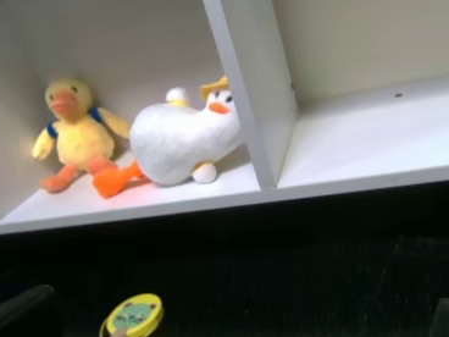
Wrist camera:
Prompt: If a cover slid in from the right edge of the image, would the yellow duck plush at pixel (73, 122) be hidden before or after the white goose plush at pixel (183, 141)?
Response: after

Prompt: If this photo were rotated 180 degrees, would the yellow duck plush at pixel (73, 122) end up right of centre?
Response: yes

